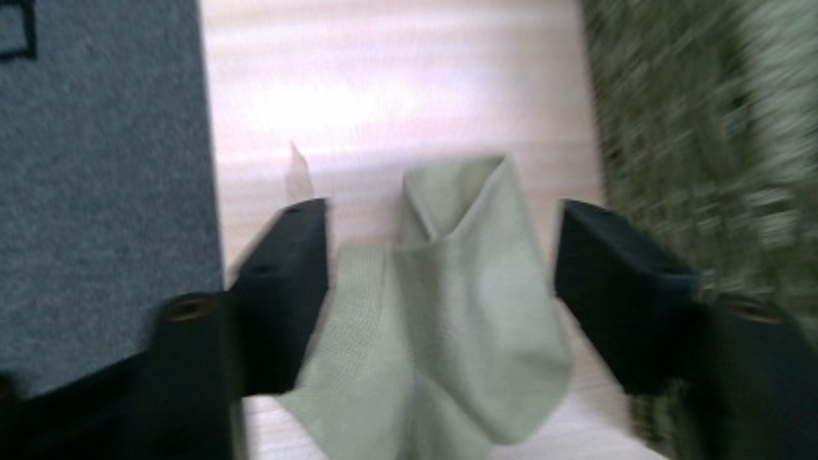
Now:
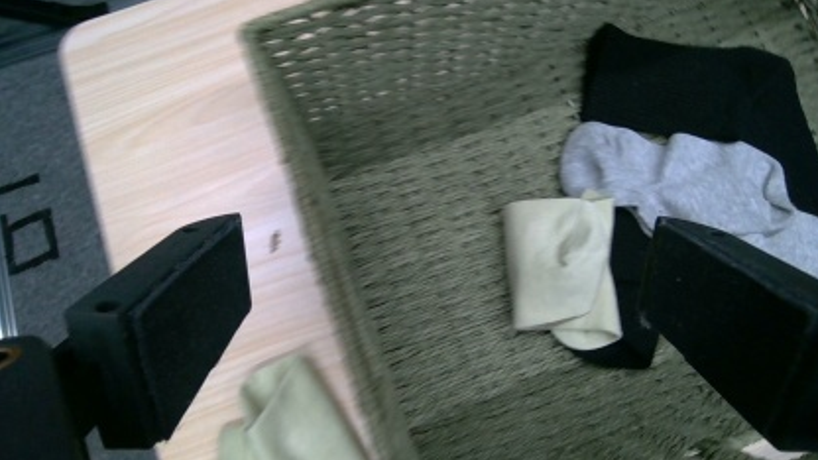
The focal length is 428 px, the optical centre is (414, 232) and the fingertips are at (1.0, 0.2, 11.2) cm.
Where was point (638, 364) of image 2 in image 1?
out of view
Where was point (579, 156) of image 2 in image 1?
out of view
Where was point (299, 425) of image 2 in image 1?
[498, 264]
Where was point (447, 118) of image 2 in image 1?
out of view
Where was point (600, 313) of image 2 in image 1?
out of view
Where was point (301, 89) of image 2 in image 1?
out of view
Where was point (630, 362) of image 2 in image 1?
out of view
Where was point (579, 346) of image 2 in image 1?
out of view
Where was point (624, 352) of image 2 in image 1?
out of view
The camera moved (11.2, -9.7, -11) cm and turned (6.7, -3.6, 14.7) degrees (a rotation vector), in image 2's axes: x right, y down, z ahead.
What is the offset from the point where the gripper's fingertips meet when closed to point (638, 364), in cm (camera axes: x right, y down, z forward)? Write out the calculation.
Same point in image 1: out of view, so can't triangulate
Estimated depth: about 25.7 cm
Right of the camera = (x - centre x) * depth / focal length = (638 - 414) * 25.7 / 428 = 13.5 cm
Down from the camera = (y - centre y) * depth / focal length = (364 - 232) * 25.7 / 428 = 7.9 cm
Offset = (right, down, depth) - fingertips = (13.5, 7.9, 25.7) - (1.0, 0.2, 11.2) = (12.5, 7.7, 14.5) cm
Would the fingertips close on that exact spot? no
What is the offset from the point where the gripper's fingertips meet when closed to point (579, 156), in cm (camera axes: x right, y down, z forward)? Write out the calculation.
Same point in image 1: out of view, so can't triangulate
Estimated depth: about 28.4 cm
Right of the camera = (x - centre x) * depth / focal length = (579 - 414) * 28.4 / 428 = 10.9 cm
Down from the camera = (y - centre y) * depth / focal length = (156 - 232) * 28.4 / 428 = -5.0 cm
Offset = (right, down, depth) - fingertips = (10.9, -5.0, 28.4) - (1.0, 0.2, 11.2) = (9.9, -5.2, 17.2) cm
Would the fingertips close on that exact spot? no
